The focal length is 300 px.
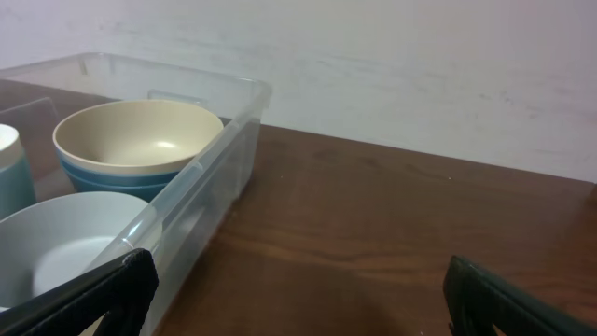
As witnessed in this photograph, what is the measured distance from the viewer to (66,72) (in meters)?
0.382

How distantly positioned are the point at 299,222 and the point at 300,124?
29.3 centimetres

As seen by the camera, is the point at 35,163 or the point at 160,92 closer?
the point at 35,163

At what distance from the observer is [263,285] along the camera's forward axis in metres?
0.290

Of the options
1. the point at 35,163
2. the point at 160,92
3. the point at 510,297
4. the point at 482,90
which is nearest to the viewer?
the point at 510,297

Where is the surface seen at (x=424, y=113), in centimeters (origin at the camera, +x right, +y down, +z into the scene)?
(24.8, -10.2, 57.9)

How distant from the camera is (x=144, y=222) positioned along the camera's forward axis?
16.5 cm

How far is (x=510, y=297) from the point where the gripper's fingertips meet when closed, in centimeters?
5.6

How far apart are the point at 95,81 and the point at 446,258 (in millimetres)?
520

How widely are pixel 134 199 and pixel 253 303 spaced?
0.141 m

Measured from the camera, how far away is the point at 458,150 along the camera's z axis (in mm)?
605

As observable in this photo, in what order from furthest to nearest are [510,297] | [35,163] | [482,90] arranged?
[482,90]
[35,163]
[510,297]

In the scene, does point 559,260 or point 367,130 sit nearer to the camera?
point 559,260

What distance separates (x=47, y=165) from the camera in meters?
0.375

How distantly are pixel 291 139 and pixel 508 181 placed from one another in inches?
16.11

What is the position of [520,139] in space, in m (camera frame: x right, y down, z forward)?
(0.432, -0.052, 0.577)

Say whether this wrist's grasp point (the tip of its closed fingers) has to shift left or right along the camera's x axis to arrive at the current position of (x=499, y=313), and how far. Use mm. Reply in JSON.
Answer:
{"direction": "right", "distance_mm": 47}

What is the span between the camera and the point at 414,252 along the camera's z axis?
357 millimetres

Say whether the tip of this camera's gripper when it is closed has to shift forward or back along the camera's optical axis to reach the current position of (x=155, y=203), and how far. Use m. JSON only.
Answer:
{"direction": "forward", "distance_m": 0.082}

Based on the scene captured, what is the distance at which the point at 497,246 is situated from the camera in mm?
386

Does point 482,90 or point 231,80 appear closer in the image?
point 231,80

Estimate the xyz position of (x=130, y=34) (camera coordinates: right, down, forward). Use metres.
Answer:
(-0.317, -0.254, 0.575)

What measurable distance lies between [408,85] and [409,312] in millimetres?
410

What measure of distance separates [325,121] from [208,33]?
0.906ft

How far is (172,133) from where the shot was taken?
401 mm

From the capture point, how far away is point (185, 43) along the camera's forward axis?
0.571m

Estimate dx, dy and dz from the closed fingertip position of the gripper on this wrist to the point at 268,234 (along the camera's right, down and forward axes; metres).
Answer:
(-0.032, 0.044, 0.257)
